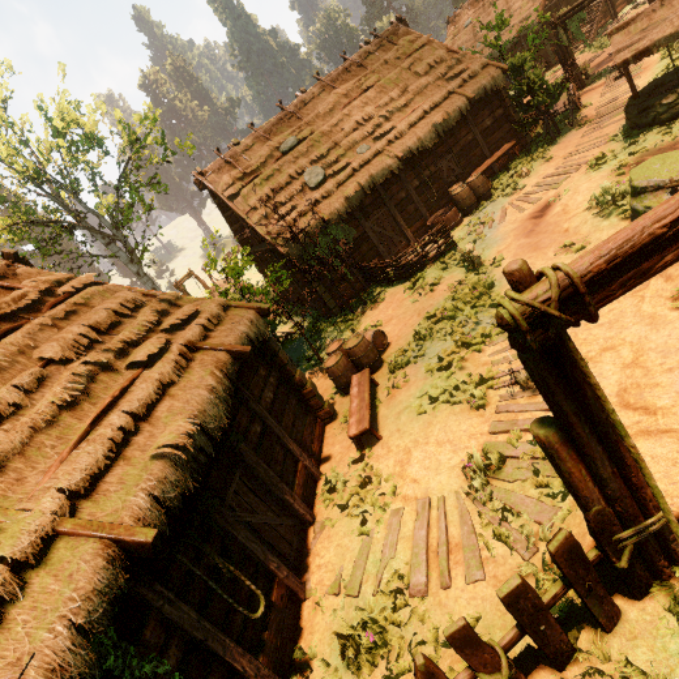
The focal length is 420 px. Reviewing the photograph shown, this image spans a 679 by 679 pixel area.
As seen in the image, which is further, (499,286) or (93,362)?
(499,286)

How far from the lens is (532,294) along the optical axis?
305 cm

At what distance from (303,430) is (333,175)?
11383 mm

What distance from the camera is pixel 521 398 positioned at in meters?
7.63

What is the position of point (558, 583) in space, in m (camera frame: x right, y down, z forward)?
(2.11, 2.36, 4.19)

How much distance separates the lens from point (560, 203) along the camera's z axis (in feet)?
41.5

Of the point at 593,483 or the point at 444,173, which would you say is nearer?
the point at 593,483

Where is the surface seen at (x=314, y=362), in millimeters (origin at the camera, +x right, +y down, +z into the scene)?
(-959, 821, 15266)

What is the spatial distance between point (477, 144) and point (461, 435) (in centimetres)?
1539

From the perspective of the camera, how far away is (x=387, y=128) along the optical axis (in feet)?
56.6

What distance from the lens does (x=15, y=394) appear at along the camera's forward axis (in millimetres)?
5878

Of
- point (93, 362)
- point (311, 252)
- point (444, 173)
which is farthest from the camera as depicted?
point (444, 173)

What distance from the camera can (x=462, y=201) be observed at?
16.6 m

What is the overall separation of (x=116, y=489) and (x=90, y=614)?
4.62 feet

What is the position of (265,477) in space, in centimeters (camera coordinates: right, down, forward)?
(-136, 251, 760)

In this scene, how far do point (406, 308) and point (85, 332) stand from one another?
30.5ft

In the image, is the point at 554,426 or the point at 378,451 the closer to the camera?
the point at 554,426

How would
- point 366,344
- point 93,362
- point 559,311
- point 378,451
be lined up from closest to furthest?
1. point 559,311
2. point 93,362
3. point 378,451
4. point 366,344

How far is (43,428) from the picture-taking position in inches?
218

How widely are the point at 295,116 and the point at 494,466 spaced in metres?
17.7

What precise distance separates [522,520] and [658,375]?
3075 millimetres

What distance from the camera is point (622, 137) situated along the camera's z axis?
13658 mm

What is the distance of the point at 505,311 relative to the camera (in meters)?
3.08
